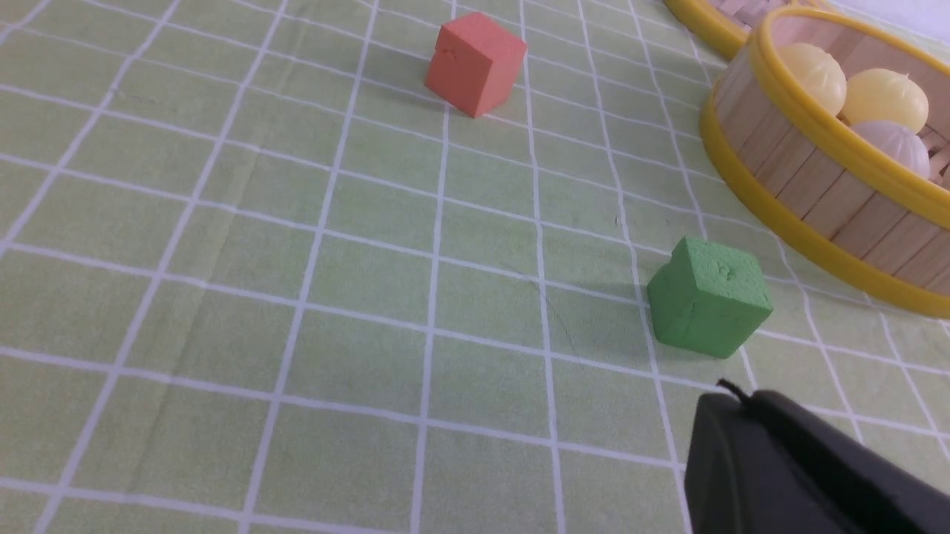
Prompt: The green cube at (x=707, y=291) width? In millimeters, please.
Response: Somewhere near 52 mm.

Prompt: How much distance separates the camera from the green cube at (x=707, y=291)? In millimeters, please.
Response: 264 mm or so.

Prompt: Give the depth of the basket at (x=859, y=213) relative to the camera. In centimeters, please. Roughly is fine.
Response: Roughly 34 cm from the viewpoint.

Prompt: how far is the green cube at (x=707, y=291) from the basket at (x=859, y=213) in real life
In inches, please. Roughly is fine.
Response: Close to 5 in.

